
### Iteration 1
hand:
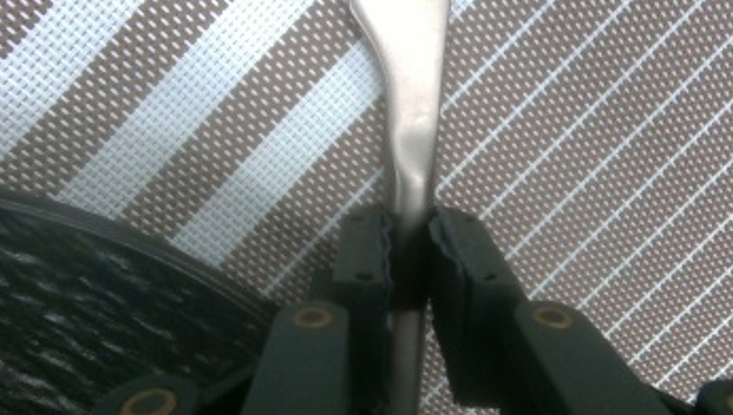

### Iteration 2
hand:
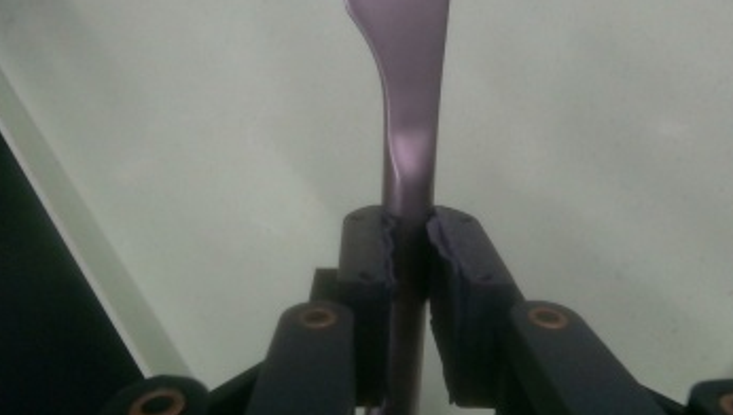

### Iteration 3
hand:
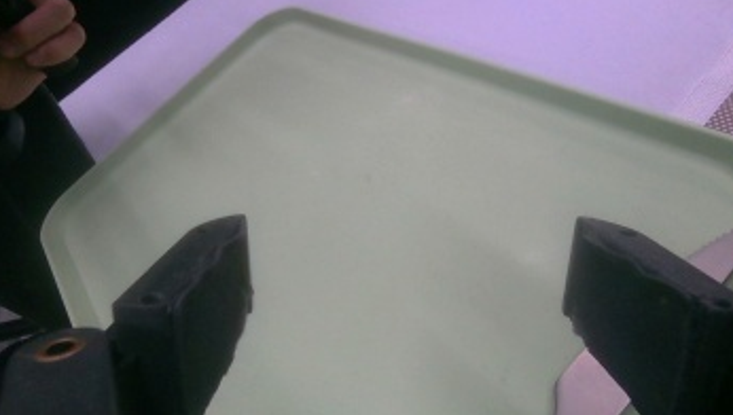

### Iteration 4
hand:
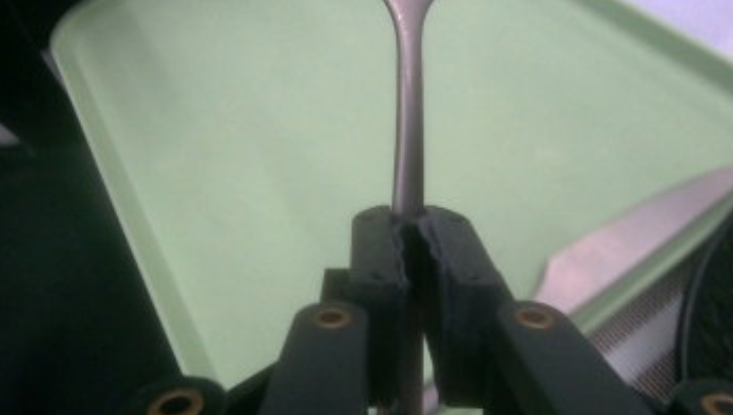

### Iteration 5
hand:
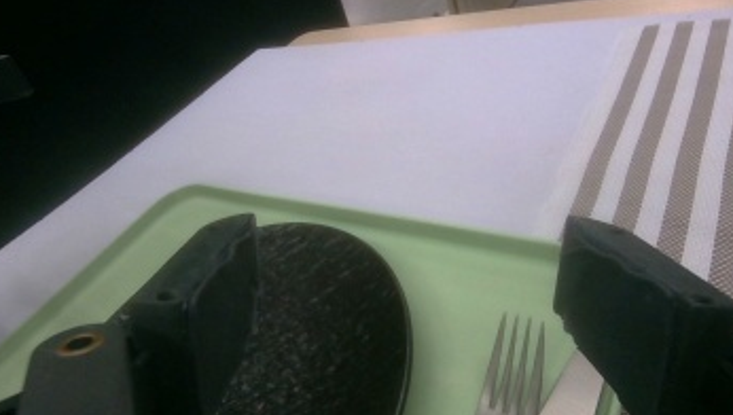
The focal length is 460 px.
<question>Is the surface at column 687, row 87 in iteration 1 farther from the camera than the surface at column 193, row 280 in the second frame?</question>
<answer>no</answer>
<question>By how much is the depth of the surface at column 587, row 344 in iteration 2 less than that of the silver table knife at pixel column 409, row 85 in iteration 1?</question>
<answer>22 millimeters</answer>
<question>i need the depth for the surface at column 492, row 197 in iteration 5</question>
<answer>290 millimeters</answer>
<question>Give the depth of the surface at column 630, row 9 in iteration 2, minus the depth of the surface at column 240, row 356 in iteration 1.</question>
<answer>90 millimeters</answer>
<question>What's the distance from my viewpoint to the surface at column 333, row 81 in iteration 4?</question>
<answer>260 millimeters</answer>
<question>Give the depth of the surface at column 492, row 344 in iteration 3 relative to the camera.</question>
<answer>182 millimeters</answer>
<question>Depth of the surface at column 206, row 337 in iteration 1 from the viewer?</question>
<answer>74 millimeters</answer>
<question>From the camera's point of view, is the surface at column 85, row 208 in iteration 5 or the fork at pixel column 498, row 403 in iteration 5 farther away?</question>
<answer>the surface at column 85, row 208 in iteration 5</answer>
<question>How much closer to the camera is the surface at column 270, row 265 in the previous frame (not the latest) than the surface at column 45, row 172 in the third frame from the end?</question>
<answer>157 millimeters</answer>
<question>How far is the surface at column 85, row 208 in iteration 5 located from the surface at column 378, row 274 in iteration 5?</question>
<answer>374 millimeters</answer>
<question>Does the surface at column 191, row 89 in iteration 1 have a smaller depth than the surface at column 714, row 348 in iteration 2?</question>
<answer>yes</answer>
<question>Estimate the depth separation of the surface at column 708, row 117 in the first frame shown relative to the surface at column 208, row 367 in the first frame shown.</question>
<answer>38 millimeters</answer>
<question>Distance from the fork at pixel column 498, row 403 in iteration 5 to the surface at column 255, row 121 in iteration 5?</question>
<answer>387 millimeters</answer>
